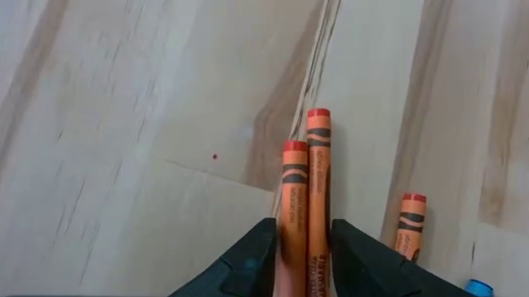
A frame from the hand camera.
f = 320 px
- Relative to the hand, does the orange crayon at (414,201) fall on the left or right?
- Confirmed: right.
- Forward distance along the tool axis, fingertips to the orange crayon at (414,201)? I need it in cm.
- Around 1.3 cm to go.
